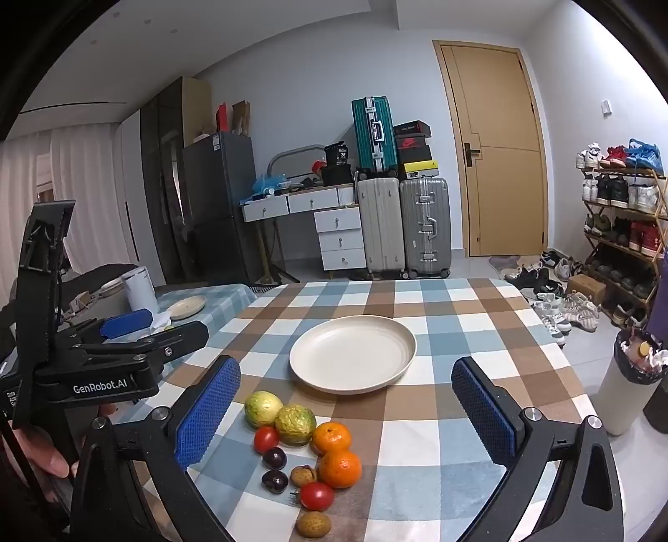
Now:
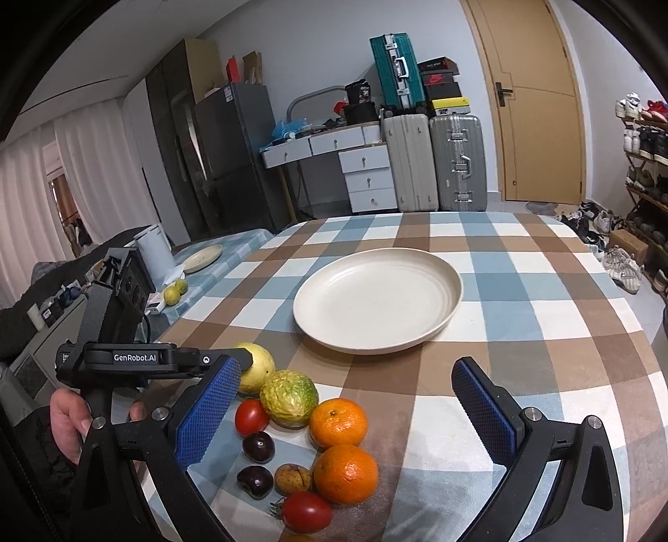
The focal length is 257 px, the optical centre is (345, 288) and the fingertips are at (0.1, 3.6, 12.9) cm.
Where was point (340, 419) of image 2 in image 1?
[334, 433]
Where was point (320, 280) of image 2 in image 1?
[309, 340]
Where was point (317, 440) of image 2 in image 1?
[319, 449]
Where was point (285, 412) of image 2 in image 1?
[296, 430]
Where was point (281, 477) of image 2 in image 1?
[296, 473]
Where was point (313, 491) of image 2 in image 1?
[320, 481]
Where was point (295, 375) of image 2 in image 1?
[301, 407]
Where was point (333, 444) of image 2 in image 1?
[330, 450]
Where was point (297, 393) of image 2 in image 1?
[304, 418]
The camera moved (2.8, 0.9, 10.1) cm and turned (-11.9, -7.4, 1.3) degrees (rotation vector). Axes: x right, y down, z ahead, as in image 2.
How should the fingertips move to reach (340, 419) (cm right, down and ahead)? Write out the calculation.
Same point in image 1: (334, 433)
Lens distortion: too large to triangulate
Depth ≈ 15.9 cm
Right of the camera ≈ -0.4 cm
Down from the camera ≈ 8.9 cm
Offset = (right, down, depth) - fingertips = (-0.4, 8.9, 15.9) - (0.1, 3.6, 12.9) = (-0.5, 5.3, 3.0) cm
Would the fingertips close on that exact spot? no
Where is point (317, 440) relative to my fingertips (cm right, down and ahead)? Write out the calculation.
Same point in image 1: (319, 449)
Lens distortion: too large to triangulate
Depth ≈ 15.7 cm
Right of the camera ≈ -2.0 cm
Down from the camera ≈ 10.7 cm
Offset = (right, down, depth) - fingertips = (-2.0, 10.7, 15.7) - (0.1, 3.6, 12.9) = (-2.1, 7.1, 2.8) cm
Would the fingertips close on that exact spot? no
